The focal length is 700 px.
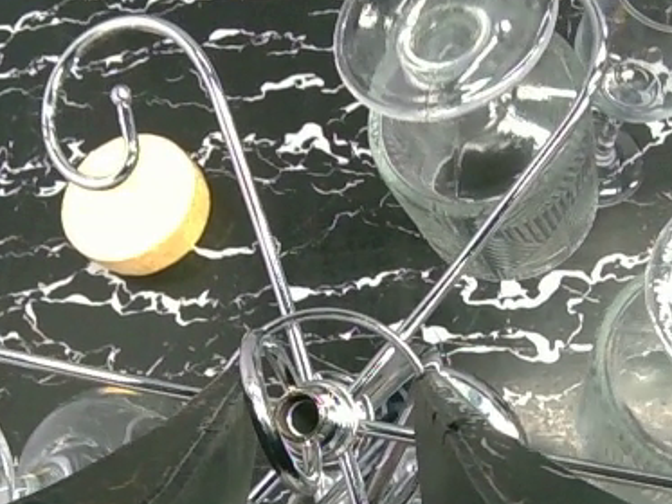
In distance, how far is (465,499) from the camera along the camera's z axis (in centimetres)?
9.6

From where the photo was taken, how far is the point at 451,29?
17.7 centimetres

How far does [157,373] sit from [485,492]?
0.468 m

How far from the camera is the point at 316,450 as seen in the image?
16.1 cm

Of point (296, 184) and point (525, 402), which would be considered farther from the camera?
point (296, 184)

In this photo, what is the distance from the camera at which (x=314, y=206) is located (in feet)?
1.788

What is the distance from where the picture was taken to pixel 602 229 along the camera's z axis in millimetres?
496

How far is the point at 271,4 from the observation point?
2.020 ft

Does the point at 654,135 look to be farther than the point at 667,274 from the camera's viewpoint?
Yes

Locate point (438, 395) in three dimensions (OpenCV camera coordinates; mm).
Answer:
(19, 27, 130)

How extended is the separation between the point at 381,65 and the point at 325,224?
357 mm

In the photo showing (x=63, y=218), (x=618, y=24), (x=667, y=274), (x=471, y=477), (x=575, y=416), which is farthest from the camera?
(x=63, y=218)

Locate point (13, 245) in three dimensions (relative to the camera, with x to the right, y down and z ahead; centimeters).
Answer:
(-26.8, -0.5, 58.5)

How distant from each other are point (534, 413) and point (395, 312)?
0.118 metres

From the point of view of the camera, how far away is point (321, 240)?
534 millimetres

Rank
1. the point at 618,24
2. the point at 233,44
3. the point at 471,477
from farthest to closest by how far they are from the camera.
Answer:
the point at 233,44 > the point at 618,24 > the point at 471,477

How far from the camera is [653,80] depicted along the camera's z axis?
36.3 centimetres

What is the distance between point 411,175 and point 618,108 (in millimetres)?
235

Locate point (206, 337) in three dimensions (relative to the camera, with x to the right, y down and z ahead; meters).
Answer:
(-0.097, 0.065, 0.526)

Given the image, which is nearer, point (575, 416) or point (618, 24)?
point (618, 24)

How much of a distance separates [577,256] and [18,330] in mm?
432

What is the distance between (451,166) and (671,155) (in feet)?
1.230

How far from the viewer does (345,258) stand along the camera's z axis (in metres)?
0.526
